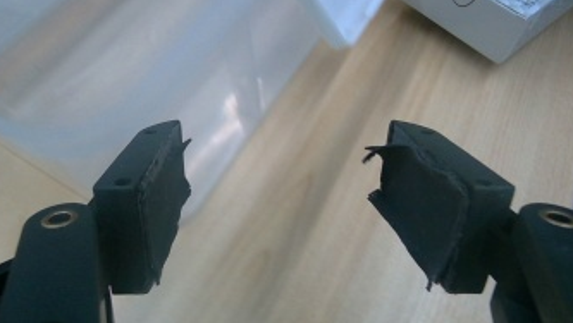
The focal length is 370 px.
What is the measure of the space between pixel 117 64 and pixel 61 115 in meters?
0.054

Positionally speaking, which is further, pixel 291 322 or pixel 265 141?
pixel 265 141

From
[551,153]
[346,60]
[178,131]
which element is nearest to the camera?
[178,131]

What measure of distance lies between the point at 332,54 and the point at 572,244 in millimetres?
210

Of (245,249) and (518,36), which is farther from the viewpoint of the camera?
(518,36)

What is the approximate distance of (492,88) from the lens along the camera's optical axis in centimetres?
23.8

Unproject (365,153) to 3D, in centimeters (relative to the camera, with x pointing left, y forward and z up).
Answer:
(-4.5, 21.8, 0.4)

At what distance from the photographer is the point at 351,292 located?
0.591 feet

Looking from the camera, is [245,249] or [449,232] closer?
[449,232]

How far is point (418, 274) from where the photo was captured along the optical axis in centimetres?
18.4

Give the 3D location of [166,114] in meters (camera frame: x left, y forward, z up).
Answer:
(0.078, 0.235, 0.030)

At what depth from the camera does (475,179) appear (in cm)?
7.9

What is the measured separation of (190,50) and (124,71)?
4.8 centimetres

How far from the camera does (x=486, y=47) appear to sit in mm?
235

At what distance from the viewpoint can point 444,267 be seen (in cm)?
8.5

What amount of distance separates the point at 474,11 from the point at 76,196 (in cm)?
25.7

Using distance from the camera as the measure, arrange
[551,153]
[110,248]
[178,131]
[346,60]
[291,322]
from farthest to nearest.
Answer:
1. [346,60]
2. [551,153]
3. [291,322]
4. [178,131]
5. [110,248]

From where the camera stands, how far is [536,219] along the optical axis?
0.073m

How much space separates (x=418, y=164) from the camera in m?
0.093

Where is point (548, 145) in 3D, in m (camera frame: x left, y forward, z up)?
(-0.145, 0.218, 0.009)

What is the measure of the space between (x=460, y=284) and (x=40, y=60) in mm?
303

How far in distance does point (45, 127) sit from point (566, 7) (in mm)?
343

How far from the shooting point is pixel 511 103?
0.761 feet
